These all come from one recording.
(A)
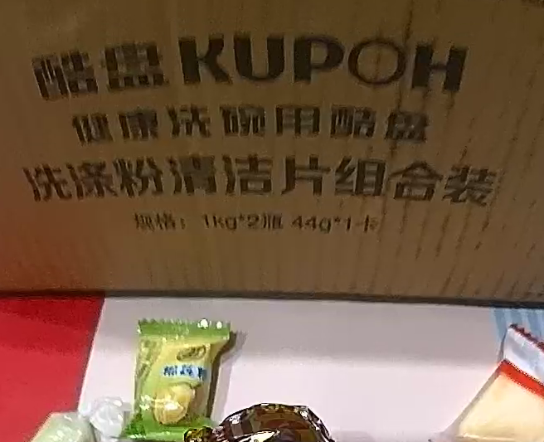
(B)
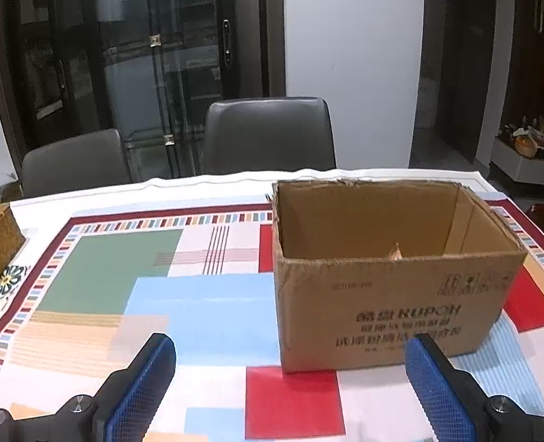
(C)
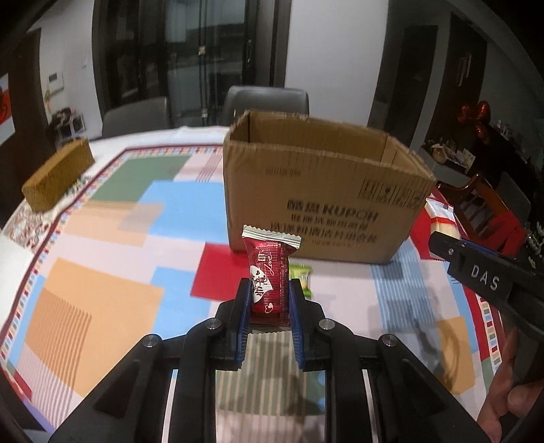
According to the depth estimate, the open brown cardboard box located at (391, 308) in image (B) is 26.0 centimetres from the camera.
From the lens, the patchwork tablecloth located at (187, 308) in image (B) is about 40.8 centimetres away.
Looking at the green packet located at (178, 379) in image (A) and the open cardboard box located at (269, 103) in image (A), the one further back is the green packet.
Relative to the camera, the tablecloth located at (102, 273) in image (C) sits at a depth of 23.7 centimetres.
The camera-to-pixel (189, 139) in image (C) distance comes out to 56.0 centimetres.
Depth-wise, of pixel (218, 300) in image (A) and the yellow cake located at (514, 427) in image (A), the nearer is the yellow cake located at (514, 427) in image (A).
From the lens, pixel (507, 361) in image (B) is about 29.2 centimetres away.
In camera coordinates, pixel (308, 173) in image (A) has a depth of 13.6 centimetres.
